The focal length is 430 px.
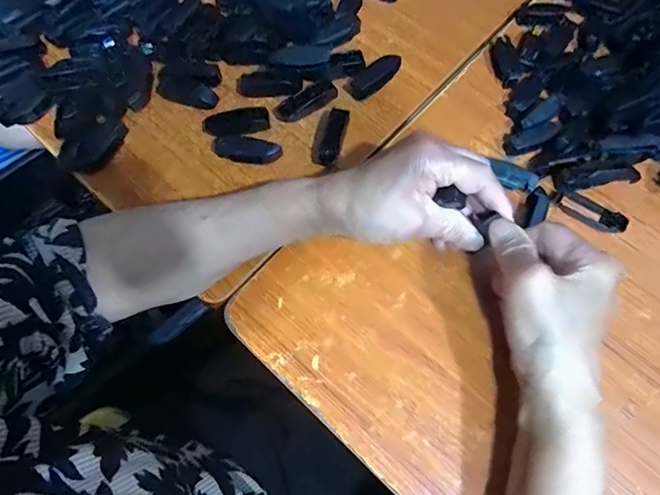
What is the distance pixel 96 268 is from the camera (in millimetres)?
285

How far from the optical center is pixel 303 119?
388mm

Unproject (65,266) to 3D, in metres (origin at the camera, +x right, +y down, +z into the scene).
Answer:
(-0.170, 0.012, 0.275)

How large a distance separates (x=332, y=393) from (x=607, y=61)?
1.254ft

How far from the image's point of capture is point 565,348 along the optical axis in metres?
0.232

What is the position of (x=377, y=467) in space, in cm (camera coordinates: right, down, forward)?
(3.3, 14.9, 29.0)

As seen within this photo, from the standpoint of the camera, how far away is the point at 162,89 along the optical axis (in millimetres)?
401

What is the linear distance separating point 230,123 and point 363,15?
0.179 meters

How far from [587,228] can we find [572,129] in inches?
3.39

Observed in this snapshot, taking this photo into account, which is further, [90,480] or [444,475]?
[444,475]

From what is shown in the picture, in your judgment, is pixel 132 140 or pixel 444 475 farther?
pixel 132 140

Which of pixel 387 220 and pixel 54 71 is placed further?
pixel 54 71

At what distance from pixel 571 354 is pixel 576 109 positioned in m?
0.243

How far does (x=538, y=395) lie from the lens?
0.244m

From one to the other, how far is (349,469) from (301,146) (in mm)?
296

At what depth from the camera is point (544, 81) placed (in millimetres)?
389

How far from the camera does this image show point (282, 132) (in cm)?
38.4

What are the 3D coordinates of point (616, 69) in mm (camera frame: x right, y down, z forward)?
(258, -160, 386)

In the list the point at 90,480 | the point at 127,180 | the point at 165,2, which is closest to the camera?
the point at 90,480

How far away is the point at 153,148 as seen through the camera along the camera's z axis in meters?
0.381

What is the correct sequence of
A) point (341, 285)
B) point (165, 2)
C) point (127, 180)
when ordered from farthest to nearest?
point (165, 2) > point (127, 180) > point (341, 285)

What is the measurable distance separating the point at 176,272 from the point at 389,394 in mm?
173

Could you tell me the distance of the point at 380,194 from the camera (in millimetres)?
286
